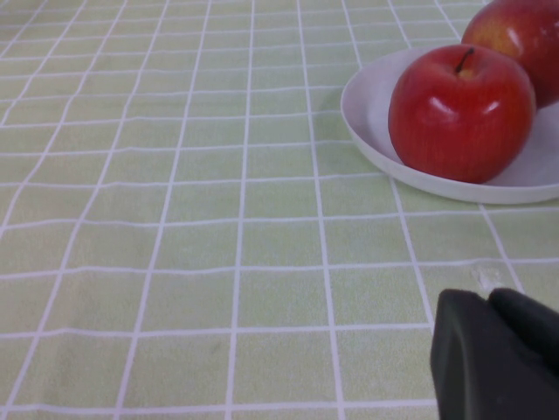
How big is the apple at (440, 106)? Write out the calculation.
True size ~ 7.9 cm
Opposite edges: (391, 94), (530, 129)
Size in pixels = sqrt((530 - 391)**2 + (129 - 94)**2) = 143 px
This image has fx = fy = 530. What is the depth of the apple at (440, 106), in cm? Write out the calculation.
Distance from the camera = focal length * true size / size in pixels = 530 * 7.9 / 143 = 29.3 cm
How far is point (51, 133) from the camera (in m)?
0.404
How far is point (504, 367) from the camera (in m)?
0.078
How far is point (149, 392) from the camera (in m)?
0.238
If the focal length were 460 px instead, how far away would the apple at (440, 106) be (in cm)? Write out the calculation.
Distance from the camera = focal length * true size / size in pixels = 460 * 7.9 / 143 = 25.4 cm
